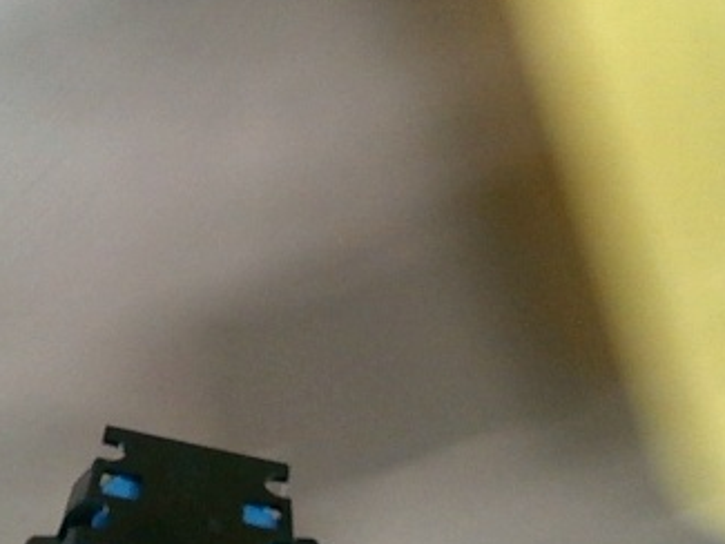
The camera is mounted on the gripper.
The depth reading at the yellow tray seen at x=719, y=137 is 19.5 centimeters.
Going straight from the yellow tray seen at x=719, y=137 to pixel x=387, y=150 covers 7.1 centimeters.
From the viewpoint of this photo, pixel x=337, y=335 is 19.9 centimeters away.
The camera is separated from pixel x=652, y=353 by 21.3 centimeters.
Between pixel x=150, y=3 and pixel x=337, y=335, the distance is 8.3 centimeters.
